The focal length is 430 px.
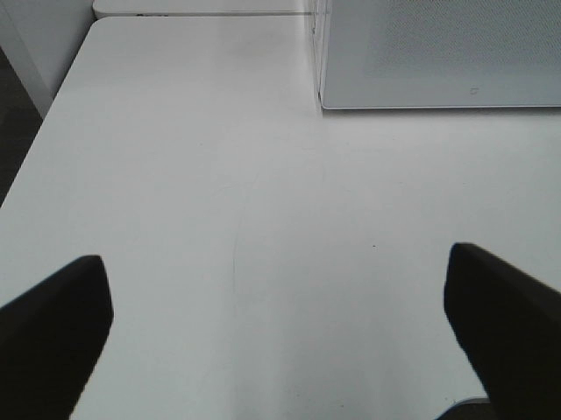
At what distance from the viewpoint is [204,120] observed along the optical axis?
21.41 inches

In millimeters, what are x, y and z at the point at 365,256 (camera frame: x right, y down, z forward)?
(84, 64, 418)

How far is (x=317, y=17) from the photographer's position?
1.818ft

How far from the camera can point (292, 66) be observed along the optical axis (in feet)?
2.021

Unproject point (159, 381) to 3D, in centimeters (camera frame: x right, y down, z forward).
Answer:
(-9.5, 15.1, 34.7)

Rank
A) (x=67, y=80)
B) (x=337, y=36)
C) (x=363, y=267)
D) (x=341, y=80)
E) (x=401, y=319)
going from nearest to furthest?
(x=401, y=319) < (x=363, y=267) < (x=337, y=36) < (x=341, y=80) < (x=67, y=80)

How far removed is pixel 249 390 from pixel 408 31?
14.76 inches

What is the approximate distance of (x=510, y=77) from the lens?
1.643 ft

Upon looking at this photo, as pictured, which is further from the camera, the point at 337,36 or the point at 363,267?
the point at 337,36

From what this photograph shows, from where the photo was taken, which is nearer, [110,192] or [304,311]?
[304,311]

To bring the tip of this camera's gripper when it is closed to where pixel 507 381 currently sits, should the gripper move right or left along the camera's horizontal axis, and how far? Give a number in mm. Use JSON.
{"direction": "right", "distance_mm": 51}

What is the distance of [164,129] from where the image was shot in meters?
0.534

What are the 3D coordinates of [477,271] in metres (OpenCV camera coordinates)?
(0.048, 0.020, 0.106)

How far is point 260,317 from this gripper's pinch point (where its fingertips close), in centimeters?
27.2

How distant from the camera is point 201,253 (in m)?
0.421

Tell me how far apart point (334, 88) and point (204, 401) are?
35.2 cm

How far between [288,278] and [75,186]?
10.13 inches

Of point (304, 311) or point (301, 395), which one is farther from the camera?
point (304, 311)

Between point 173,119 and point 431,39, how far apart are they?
31.3 centimetres

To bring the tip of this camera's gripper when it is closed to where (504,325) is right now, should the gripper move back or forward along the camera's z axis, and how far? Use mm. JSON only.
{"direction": "back", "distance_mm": 24}

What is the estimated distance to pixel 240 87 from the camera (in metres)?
0.585

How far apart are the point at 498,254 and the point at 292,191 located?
0.694 ft

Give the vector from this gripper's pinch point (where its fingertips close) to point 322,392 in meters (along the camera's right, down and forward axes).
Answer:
(0.034, 0.126, 0.220)

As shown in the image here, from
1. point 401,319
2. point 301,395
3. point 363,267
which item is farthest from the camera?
point 363,267

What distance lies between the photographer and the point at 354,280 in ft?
1.319

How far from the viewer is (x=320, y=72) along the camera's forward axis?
1.745ft
